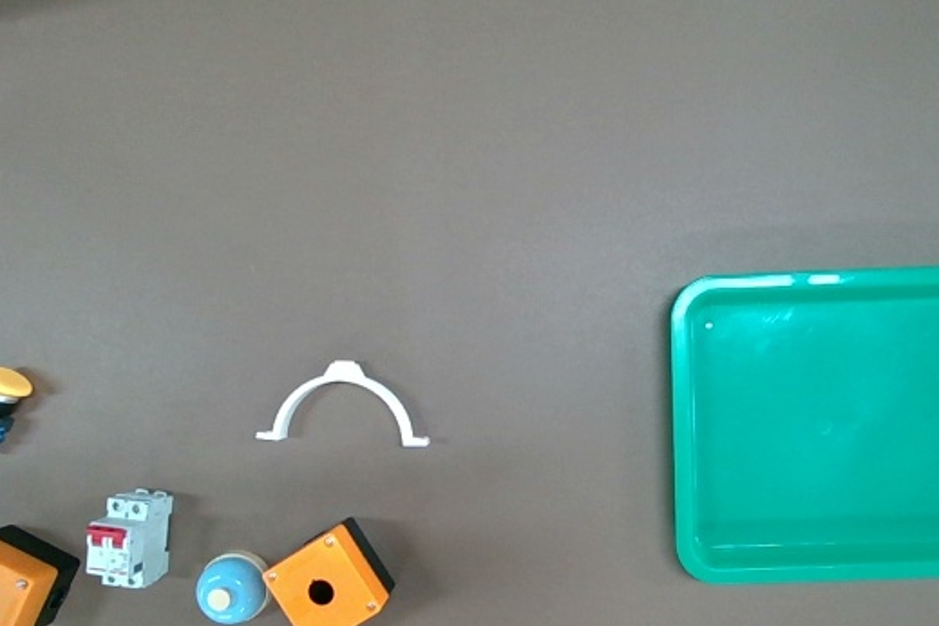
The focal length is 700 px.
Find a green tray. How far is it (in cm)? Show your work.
Location: (872, 424)
Opposite edges: (868, 270), (878, 577)
Size in the image = sqrt((878 - 868)^2 + (577 - 270)^2) = 307 px
Physical size: about 26.2 cm
Depth = focal length * physical size / size in the image = 700 * 26.2 / 307 = 59.7 cm
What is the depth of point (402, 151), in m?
0.607
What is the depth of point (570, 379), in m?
0.620
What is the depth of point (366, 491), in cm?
63.4
